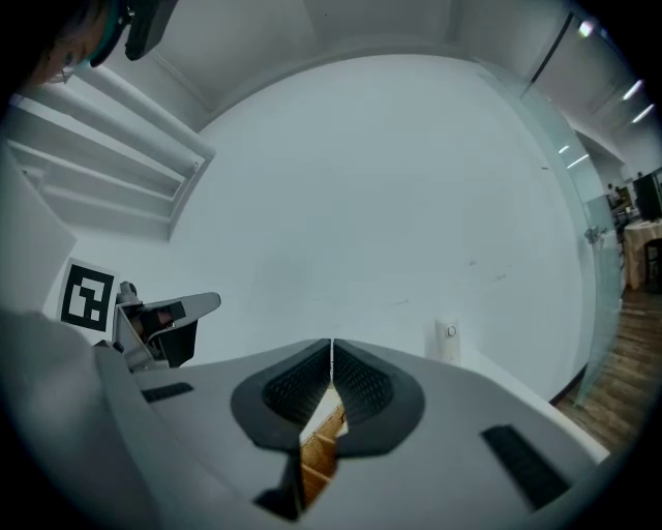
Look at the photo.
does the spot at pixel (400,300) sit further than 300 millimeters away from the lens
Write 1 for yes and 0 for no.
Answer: 1
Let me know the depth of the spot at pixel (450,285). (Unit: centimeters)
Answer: Roughly 41 centimeters.
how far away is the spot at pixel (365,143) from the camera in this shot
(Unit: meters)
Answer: Roughly 0.49 meters.
